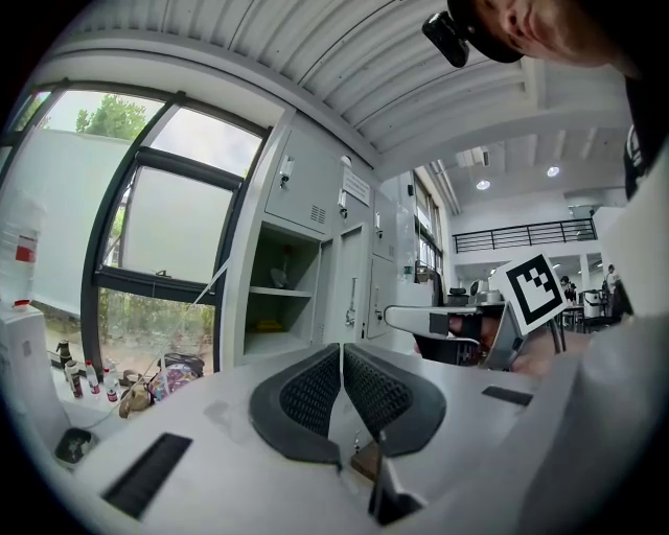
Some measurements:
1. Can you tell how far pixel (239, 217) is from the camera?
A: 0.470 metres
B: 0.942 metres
B
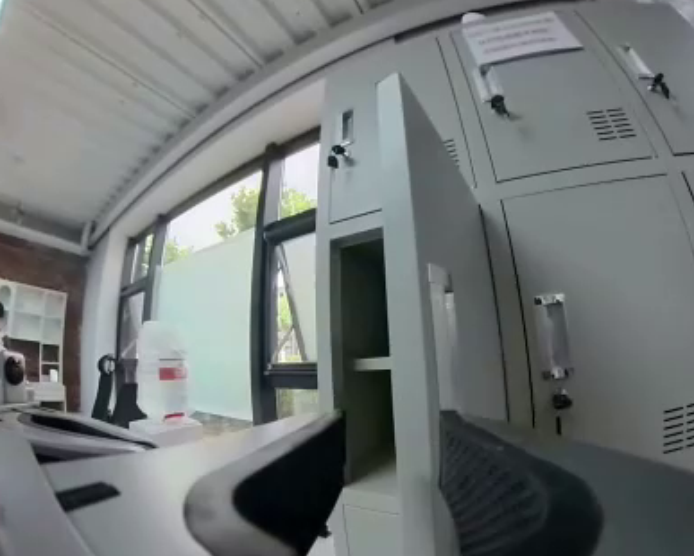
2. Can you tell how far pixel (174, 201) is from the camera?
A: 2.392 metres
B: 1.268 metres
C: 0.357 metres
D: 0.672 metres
A
